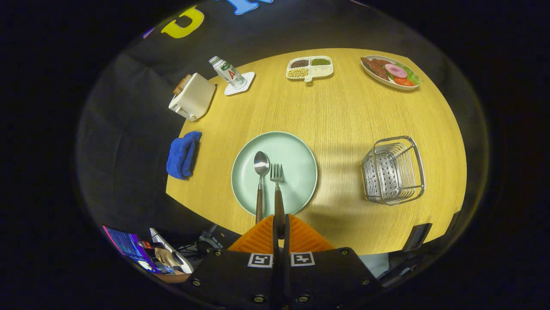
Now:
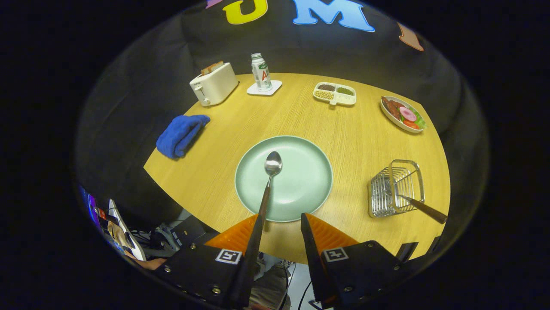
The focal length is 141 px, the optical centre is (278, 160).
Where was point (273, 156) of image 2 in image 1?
[259, 157]
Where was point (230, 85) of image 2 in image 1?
[207, 92]
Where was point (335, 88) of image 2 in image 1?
[309, 62]
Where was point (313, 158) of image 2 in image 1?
[296, 149]
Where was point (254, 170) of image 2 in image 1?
[247, 174]
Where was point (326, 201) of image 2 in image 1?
[316, 193]
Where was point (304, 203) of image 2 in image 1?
[295, 198]
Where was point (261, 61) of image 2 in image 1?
[221, 62]
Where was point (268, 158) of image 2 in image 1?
[255, 160]
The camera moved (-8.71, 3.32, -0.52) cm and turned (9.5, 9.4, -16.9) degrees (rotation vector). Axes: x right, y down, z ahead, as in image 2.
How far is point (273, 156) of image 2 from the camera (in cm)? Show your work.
In image 1: (259, 157)
Lens distortion: small
Corrected for the turn = (259, 157) rotated by (-9.5, -9.4, 16.9) degrees = (233, 171)
Shift in x = 233 - 273 = -40 px
Pixels from centre = 233 - 278 = -45 px
Depth = (focal length × move right - pixels from centre × move ahead) / shift = (141 × (-8.71) - (-45) × (-0.52)) / (-40) = (-1228.11 - 23.4) / (-40) = -1251.51 / (-40) = 31.3 cm
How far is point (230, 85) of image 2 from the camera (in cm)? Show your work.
In image 1: (207, 92)
Lens distortion: too large to triangulate
Estimated depth ≈ 54.2 cm
